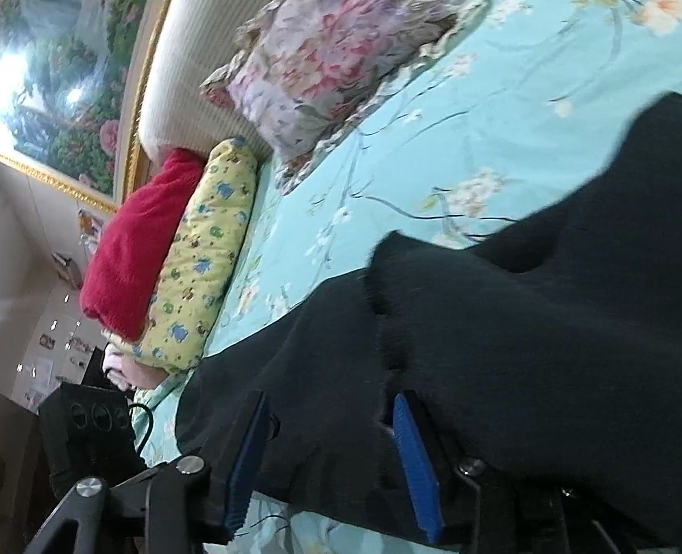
What's the distance between point [158, 489] and the red blanket at [133, 251], in inches? Number only.
27.2
What's the distance between point [308, 359] and the yellow patterned pillow at [201, 251], in inches? Number only.
19.5
What's the distance between point [66, 343] and point [377, 409], in inches? Number only.
126.8
What's the distance between point [487, 421] and point [213, 514], in inches? Number only.
2.9
What's the depth of point [213, 514] in this frame, in inches? Number only.
2.4
depth of the red blanket at [133, 251]
In inches, please. Number only.
24.8
Tell me the distance from the camera to point [158, 489]. In inches, please. Number only.
2.4
